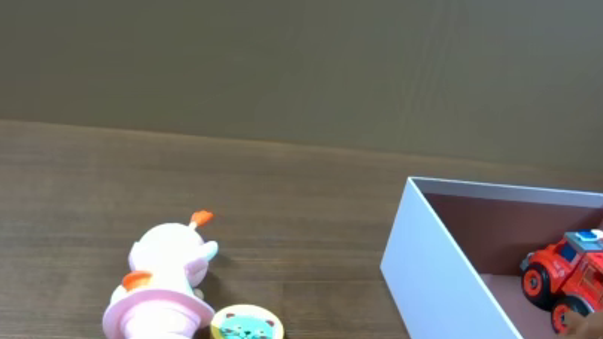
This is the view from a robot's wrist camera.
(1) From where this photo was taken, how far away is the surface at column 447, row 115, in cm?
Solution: 66
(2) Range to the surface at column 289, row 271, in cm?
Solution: 40
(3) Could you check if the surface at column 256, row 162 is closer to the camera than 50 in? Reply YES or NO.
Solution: YES
